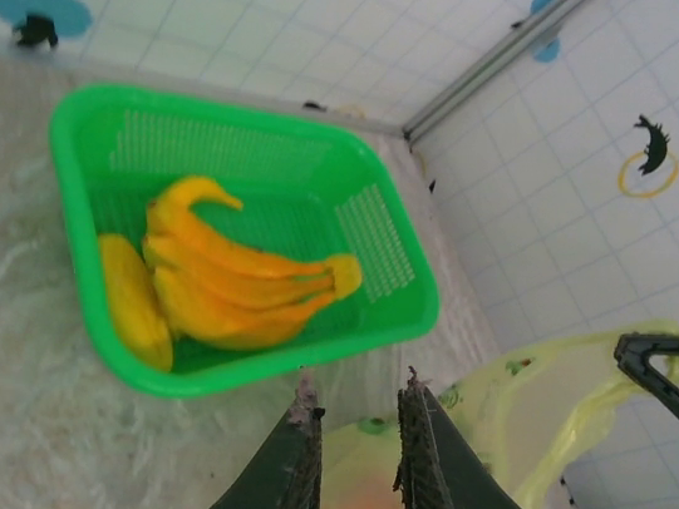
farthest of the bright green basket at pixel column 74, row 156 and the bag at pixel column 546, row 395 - The bright green basket
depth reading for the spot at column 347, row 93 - 78.8 centimeters
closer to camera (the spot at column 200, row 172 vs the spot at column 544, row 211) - The spot at column 200, row 172
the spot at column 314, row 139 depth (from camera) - 56.8 centimeters
